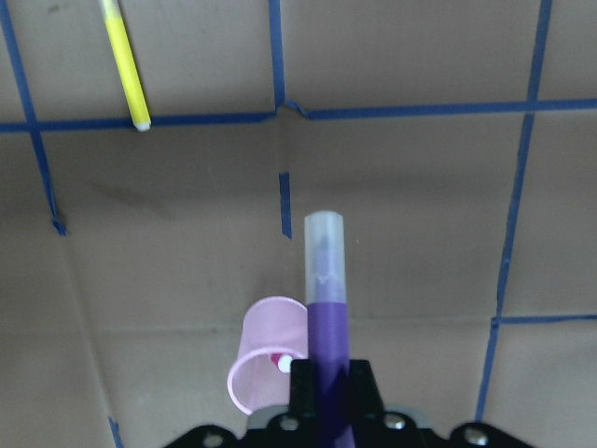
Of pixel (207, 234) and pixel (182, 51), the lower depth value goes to pixel (182, 51).
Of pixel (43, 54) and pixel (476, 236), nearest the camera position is pixel (43, 54).
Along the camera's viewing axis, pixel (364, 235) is 46.0 cm out.
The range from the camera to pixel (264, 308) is 47.0 cm.
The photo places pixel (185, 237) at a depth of 45.8 cm.
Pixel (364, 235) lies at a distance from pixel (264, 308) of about 13.4 cm.
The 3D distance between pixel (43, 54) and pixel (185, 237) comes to 21.2 cm.
